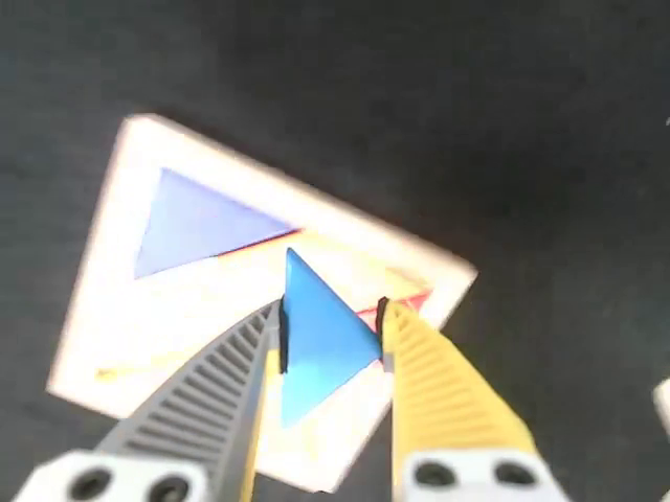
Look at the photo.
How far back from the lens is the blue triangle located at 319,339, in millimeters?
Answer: 122
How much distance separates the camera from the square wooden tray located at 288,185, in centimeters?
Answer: 15.4
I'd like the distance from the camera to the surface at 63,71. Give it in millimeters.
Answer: 139
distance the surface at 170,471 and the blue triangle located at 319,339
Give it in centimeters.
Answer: 5.6
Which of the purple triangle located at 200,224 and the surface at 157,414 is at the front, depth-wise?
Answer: surface at 157,414
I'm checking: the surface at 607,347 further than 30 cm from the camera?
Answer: No
